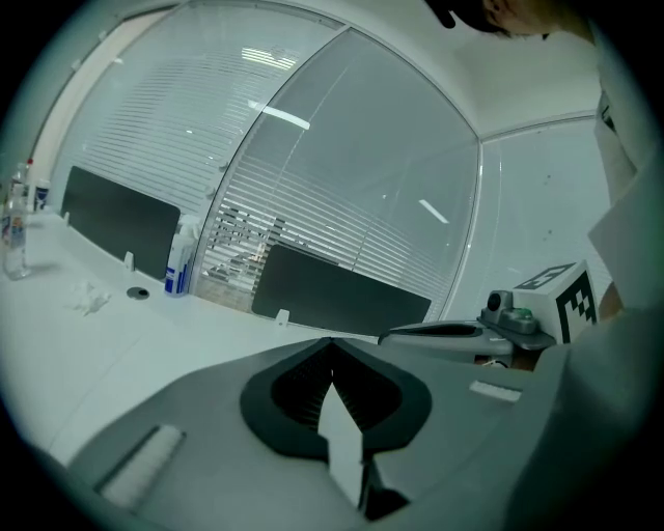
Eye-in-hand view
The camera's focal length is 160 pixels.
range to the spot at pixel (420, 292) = 77.4 centimeters
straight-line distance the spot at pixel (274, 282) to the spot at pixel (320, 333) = 25.1 centimeters
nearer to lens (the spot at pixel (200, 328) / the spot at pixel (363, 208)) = The spot at pixel (200, 328)
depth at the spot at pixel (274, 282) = 48.2 centimeters
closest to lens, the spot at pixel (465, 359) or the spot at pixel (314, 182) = The spot at pixel (465, 359)
